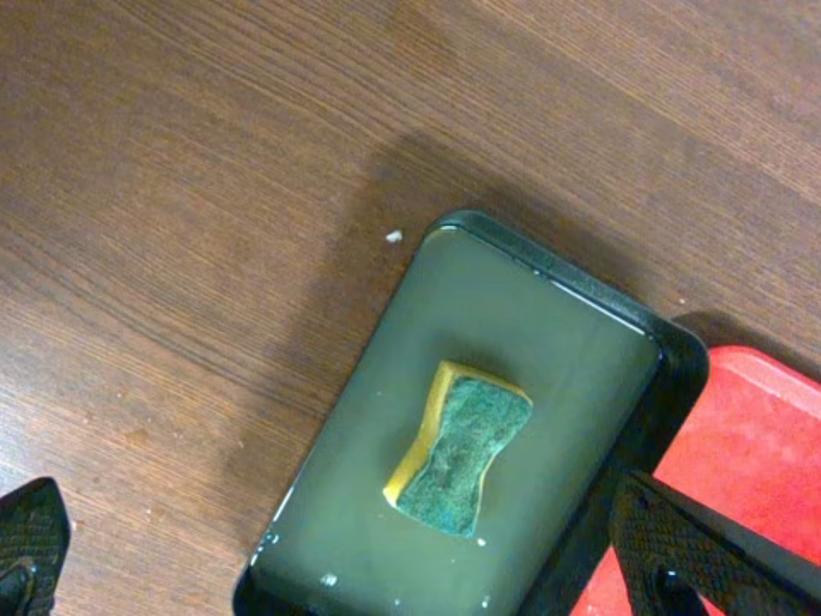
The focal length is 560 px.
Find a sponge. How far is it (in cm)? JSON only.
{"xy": [476, 416], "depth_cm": 32.3}
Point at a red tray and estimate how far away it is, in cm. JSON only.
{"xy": [777, 456], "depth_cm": 37.0}
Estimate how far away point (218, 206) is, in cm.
32.9
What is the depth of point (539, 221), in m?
0.344
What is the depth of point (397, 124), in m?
0.332
